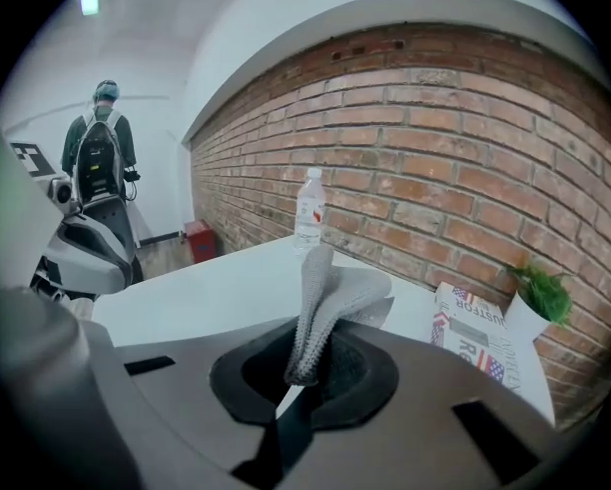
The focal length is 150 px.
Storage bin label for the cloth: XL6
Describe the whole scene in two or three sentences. A gripper holds a grey cloth above a white table beside a brick wall, with a plastic bottle, a printed white item and a potted green plant on the table. In the background, a person wearing a backpack stands facing away near a white wall. A red box sits on the floor by the wall.
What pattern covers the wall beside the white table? Reddish-brown bricks with pale mortar lines
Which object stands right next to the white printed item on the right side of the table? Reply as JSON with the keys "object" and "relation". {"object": "potted green plant", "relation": "next to"}
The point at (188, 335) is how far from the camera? The point at (188, 335) sits about 169 mm away.
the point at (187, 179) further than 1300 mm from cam Yep
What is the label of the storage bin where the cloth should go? The cloth should go in the storage bin labelled XL6.
